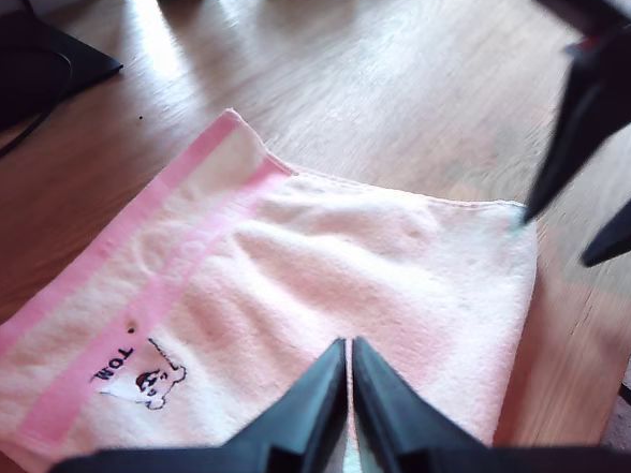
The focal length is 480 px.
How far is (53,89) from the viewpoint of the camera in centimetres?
41.1

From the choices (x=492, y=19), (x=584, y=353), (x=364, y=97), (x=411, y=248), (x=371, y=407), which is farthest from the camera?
(x=492, y=19)

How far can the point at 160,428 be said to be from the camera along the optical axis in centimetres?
21.3

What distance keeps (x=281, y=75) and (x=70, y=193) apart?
202mm

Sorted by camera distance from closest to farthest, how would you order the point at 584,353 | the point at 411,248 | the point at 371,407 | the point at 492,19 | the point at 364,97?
1. the point at 371,407
2. the point at 584,353
3. the point at 411,248
4. the point at 364,97
5. the point at 492,19

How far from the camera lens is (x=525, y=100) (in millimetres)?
398

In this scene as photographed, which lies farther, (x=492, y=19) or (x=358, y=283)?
(x=492, y=19)

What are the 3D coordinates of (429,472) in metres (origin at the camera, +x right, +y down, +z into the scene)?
(0.013, 0.027, 0.054)

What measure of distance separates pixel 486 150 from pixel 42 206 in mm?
309

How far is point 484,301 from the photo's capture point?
0.262m

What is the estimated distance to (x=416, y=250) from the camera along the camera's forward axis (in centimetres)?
29.1

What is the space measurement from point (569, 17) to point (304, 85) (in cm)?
24.9

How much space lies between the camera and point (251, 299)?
25.4cm

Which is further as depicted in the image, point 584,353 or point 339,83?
point 339,83

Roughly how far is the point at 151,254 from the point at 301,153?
134mm

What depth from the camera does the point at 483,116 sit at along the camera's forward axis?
384 mm

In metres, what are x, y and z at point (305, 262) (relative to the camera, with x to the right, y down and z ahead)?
(-0.006, 0.015, 0.274)

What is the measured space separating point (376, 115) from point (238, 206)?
0.147m

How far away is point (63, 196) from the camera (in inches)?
13.08

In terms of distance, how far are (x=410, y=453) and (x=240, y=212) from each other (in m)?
0.250

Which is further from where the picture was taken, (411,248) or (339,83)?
(339,83)

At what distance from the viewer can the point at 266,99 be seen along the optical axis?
0.408 m

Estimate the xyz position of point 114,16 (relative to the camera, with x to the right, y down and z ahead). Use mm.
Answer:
(-209, -229, 522)
